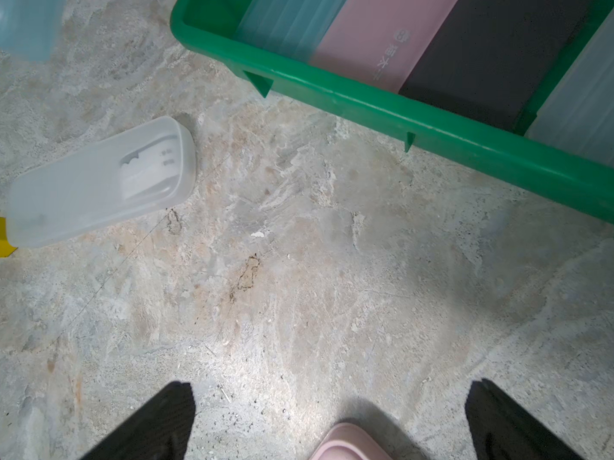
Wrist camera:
Distance from the jaw tips to the pink pencil case near [393, 13] along the approach axis, in centimeters? A rough figure will do.
About 20 centimeters
Operator question: how far should I jog the arm left/right and up/down to center on the pink pencil case near [393, 13], in centimeters? A rough figure will do.
5 centimeters right, 13 centimeters up
